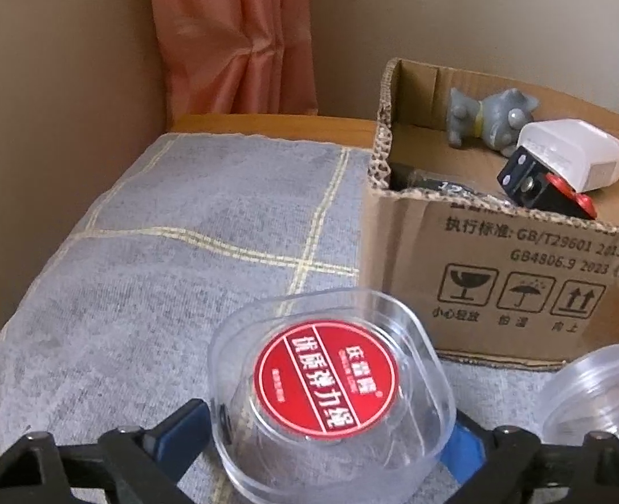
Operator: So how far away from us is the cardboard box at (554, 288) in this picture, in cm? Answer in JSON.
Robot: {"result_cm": 14.2}
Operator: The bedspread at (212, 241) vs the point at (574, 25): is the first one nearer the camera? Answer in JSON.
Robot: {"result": true}
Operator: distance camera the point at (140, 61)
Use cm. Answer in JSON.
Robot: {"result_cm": 57.6}
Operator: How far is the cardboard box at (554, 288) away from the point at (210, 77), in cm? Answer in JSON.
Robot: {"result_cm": 59.2}
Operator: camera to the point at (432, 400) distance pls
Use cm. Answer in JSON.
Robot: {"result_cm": 11.9}
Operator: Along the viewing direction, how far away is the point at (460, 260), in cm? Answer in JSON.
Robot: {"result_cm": 14.2}
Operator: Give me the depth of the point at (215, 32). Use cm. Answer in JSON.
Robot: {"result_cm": 54.9}
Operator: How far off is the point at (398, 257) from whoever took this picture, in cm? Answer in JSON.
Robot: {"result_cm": 14.7}
